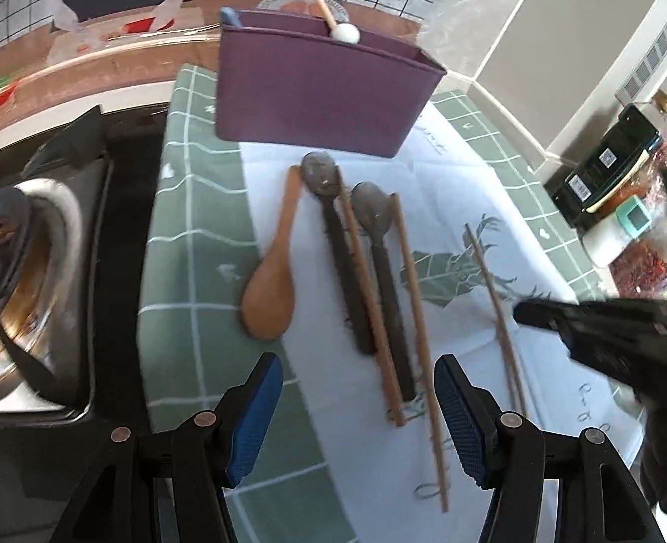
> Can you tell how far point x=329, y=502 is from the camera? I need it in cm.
The depth is 12.1 cm.
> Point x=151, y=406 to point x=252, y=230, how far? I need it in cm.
roughly 12.8 cm
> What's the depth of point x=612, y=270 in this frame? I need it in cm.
Depth: 33.1 cm.
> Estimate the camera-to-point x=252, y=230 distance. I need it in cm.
Estimated at 20.0 cm.
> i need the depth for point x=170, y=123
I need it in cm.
It's about 21.5 cm away.
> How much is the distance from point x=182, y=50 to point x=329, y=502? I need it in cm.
Just about 43.3 cm.
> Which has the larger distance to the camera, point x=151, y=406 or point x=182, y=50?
I'd go with point x=182, y=50.
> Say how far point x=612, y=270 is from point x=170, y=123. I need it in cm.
approx 60.0 cm
